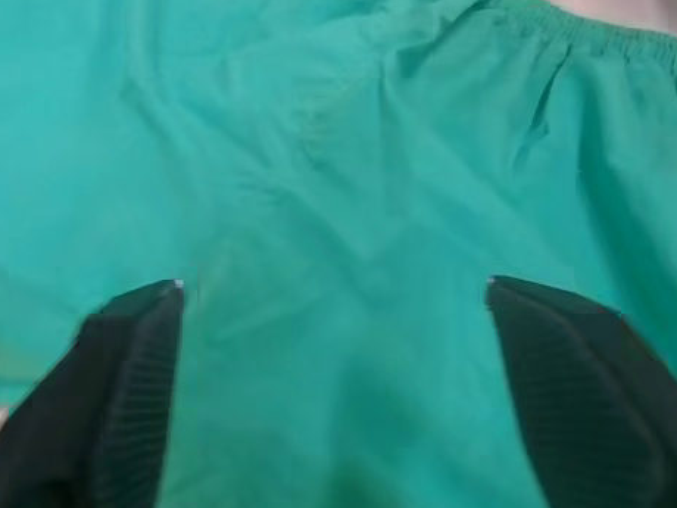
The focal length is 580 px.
If I'm looking through this camera, how far away is the spot at <552, 165>? Tell me briefly.
Roughly 9.4 inches from the viewpoint.
Does the gap between the lens and the spot at <150, 236> exceed 5 inches? Yes or no?
yes
If you stretched a string from the spot at <30, 156> straight to the spot at <150, 236>, how long would it be? Answer in a sentence.
It comes to 2.4 inches.
I need to know: is the spot at <30, 156> over 4 inches from the camera? Yes or no?
yes
Estimate the distance between the camera and the spot at <542, 376>. Answer in a sentence.
The camera is 3.4 inches from the spot at <542, 376>.
Is distance camera to the spot at <439, 290> smaller than 12 inches? Yes or no?
yes
